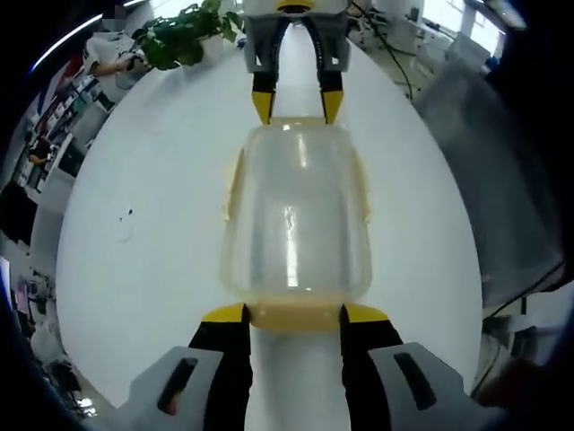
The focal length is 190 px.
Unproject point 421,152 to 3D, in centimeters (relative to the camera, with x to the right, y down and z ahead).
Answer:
(22.1, -10.8, 26.0)

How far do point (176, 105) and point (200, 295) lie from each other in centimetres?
48.0

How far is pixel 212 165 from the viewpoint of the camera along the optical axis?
0.914 ft

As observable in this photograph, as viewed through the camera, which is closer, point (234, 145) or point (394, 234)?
point (394, 234)

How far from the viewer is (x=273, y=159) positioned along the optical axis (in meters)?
0.217

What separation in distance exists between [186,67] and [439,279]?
1004mm

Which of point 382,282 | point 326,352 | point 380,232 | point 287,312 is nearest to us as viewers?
point 287,312

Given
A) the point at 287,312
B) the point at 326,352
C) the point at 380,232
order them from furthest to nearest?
the point at 380,232 > the point at 326,352 > the point at 287,312

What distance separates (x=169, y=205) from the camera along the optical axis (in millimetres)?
260

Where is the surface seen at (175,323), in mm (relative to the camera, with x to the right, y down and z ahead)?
(-161, 148, 192)

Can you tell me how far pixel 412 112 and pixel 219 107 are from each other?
0.414 m

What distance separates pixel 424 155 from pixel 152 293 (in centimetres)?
48.8

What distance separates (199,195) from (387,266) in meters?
0.275

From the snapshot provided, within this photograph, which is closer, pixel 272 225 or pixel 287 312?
pixel 287 312

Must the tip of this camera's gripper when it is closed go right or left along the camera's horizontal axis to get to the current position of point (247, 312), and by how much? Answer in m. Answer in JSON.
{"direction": "left", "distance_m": 0.024}

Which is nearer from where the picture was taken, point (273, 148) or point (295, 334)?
point (295, 334)

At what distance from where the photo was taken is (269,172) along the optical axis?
0.213 meters

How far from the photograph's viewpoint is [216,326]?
7.7 cm

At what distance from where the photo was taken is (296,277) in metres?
0.178

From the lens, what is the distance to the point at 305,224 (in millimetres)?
195

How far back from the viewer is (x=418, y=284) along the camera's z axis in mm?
189

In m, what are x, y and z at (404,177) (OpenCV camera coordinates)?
(0.167, -0.056, 0.245)

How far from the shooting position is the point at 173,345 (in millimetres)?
179

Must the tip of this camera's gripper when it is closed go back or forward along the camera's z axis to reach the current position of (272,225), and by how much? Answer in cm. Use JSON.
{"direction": "forward", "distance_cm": 7.2}

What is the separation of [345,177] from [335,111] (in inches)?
3.04

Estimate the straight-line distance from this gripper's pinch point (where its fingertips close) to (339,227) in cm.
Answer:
9.4

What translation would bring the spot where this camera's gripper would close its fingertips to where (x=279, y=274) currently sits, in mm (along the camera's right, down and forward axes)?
(-11, 7, 55)
